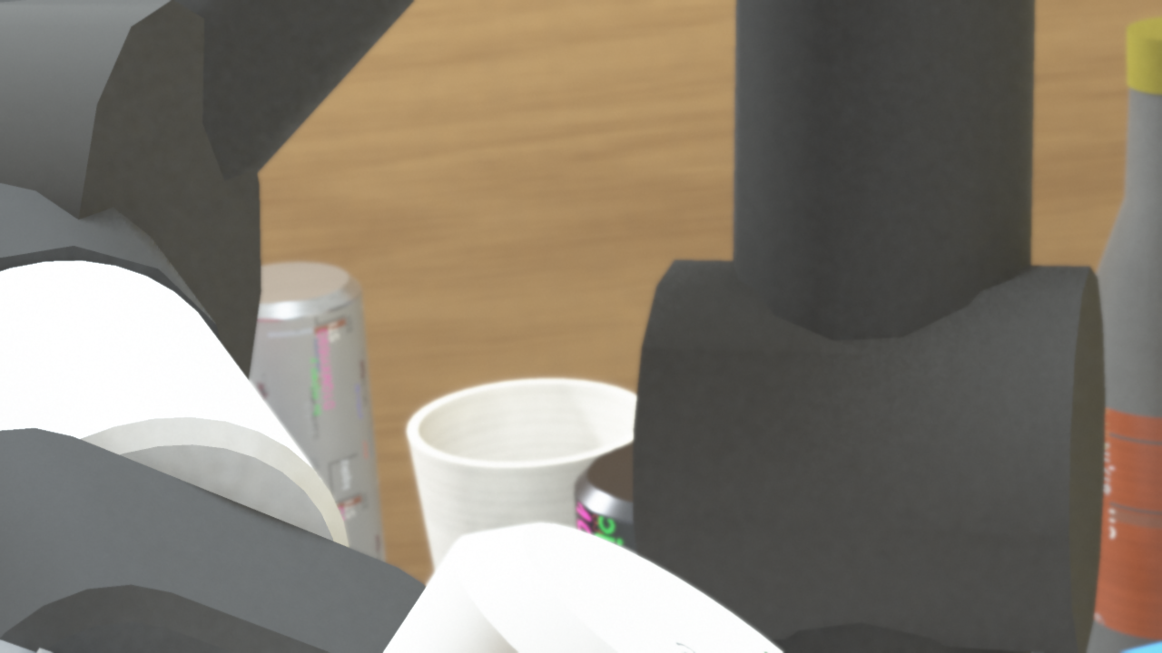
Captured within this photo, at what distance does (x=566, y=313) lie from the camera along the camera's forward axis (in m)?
1.52

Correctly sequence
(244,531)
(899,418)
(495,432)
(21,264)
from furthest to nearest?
(495,432), (899,418), (21,264), (244,531)

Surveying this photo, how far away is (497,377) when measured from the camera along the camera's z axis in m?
1.53

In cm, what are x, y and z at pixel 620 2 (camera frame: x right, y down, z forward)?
(1.8, -14.5, 147.7)

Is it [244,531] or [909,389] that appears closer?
[244,531]

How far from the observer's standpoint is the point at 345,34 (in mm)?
622

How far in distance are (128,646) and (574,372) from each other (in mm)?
1101

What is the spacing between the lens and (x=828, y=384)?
0.74 meters

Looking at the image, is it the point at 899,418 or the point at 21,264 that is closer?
the point at 21,264

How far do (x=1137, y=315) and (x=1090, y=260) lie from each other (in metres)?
0.53

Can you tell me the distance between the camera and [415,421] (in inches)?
42.05

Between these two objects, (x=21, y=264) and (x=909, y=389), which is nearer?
(x=21, y=264)

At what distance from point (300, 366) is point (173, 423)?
25.20 inches

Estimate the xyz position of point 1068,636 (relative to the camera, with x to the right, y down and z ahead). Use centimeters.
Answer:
(11.0, 7.0, 74.2)

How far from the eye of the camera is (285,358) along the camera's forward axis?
1.12 metres

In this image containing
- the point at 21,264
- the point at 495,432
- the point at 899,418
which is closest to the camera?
the point at 21,264

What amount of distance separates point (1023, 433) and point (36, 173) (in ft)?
0.86

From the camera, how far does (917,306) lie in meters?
0.74

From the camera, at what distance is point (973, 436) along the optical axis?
0.72m

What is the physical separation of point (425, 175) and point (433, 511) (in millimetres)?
460

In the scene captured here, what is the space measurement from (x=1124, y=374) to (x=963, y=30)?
30.4cm

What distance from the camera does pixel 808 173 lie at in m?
0.74

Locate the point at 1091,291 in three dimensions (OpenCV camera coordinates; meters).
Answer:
(0.118, -0.008, 0.762)
